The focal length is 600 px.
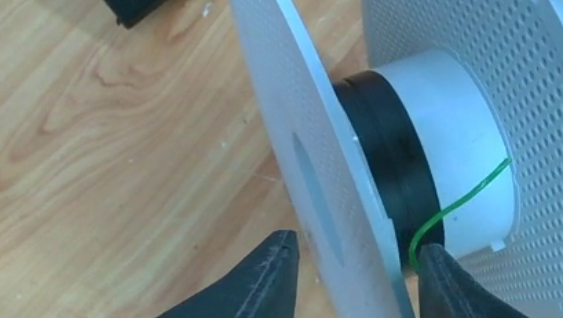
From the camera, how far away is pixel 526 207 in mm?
186

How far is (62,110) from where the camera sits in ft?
1.114

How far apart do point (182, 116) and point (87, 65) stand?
59mm

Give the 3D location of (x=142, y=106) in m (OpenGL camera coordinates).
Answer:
(-0.075, 0.028, -0.340)

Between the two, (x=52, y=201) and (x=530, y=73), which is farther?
(x=52, y=201)

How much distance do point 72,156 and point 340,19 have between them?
16.8 centimetres

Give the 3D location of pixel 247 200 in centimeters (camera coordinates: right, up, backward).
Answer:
(-1.7, -2.3, -32.9)

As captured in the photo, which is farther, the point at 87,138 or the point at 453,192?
the point at 87,138

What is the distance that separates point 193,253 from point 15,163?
105mm

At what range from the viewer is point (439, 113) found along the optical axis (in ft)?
0.638

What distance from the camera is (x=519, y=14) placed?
6.07 inches

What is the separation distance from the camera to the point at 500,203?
19.1 centimetres

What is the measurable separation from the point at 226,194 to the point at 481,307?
244mm

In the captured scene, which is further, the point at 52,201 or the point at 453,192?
the point at 52,201

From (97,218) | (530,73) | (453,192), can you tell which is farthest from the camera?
(97,218)

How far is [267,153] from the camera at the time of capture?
33.6cm

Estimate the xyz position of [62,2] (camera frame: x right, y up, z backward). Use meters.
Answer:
(-0.121, 0.088, -0.353)

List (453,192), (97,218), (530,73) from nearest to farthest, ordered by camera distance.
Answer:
(530,73)
(453,192)
(97,218)

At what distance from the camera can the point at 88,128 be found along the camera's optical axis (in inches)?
13.29

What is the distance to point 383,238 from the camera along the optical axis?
136 millimetres

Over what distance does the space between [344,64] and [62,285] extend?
193 millimetres

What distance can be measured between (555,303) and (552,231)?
0.024 meters

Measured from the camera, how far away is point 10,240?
325 millimetres
